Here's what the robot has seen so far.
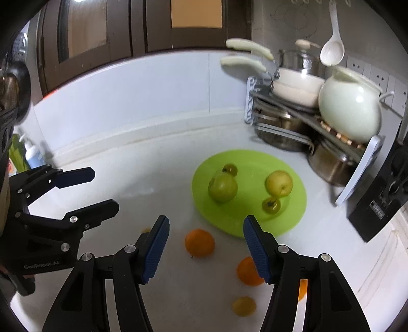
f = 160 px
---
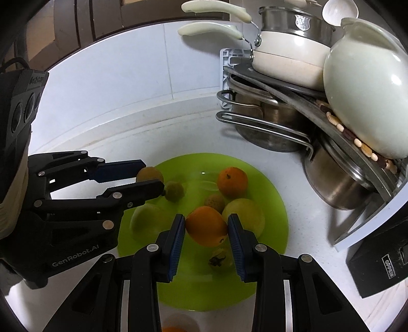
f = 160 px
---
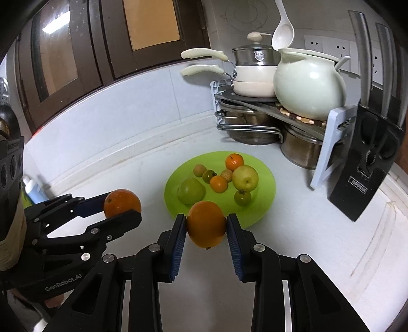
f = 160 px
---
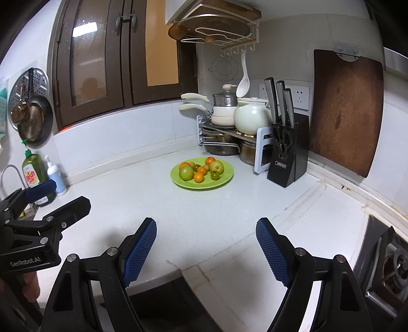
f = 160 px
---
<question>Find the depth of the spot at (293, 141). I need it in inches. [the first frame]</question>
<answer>14.3</answer>
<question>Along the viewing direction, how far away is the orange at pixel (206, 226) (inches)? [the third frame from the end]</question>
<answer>4.4</answer>
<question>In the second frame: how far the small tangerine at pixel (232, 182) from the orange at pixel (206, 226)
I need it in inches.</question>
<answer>3.5</answer>
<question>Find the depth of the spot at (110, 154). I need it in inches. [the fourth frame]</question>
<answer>24.3</answer>
